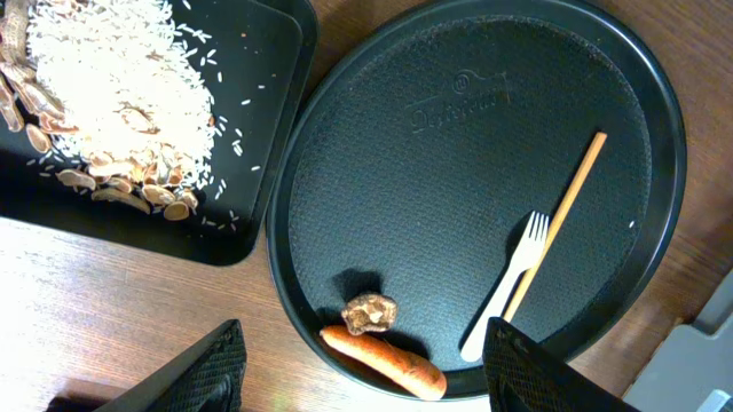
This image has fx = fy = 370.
What is the 3D position of the carrot relative to the camera, given as x, y, z in millimetres with axes x right, y down, z forward?

(25, 139, 332)

